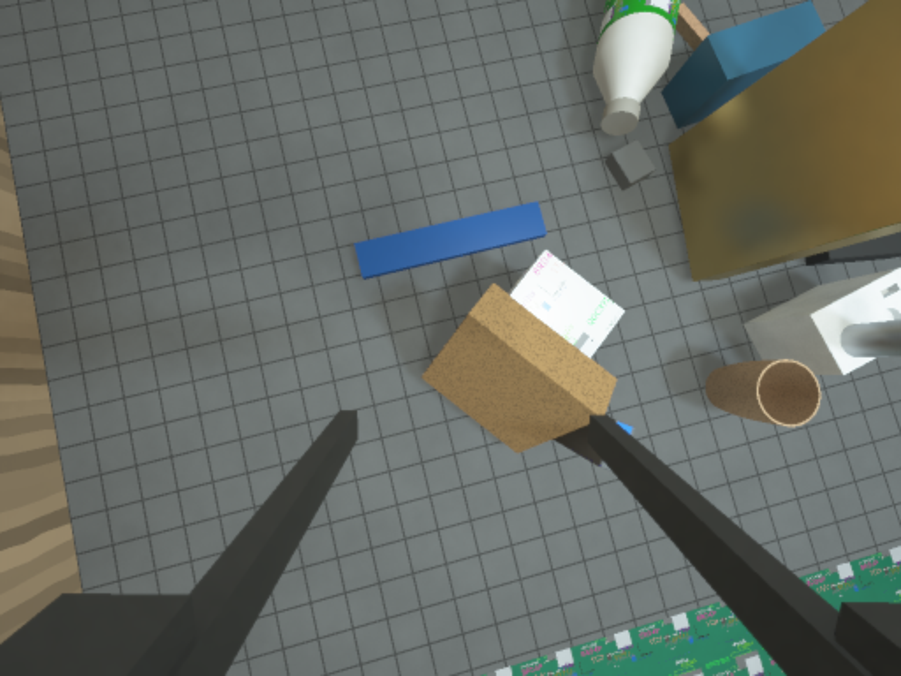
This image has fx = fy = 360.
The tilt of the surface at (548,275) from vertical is 90 deg.
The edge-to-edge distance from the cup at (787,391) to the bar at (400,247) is 0.195 m.
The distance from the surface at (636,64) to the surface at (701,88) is 0.068 m.
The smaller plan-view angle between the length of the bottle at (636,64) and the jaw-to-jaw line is 79 deg.
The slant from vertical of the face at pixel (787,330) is 0 deg.
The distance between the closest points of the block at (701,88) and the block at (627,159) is 0.054 m.
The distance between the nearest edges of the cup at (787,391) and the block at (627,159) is 0.184 m.
